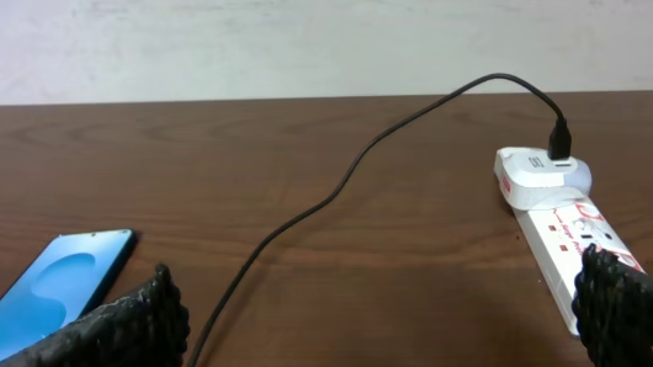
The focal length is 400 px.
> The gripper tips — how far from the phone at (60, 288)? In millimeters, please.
323 millimeters
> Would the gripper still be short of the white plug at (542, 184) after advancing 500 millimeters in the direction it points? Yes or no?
no
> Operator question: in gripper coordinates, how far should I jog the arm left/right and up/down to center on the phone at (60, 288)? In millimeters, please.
left by 238 millimeters, down by 147 millimeters
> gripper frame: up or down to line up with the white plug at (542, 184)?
down
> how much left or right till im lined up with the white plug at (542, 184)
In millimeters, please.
right by 139 millimeters
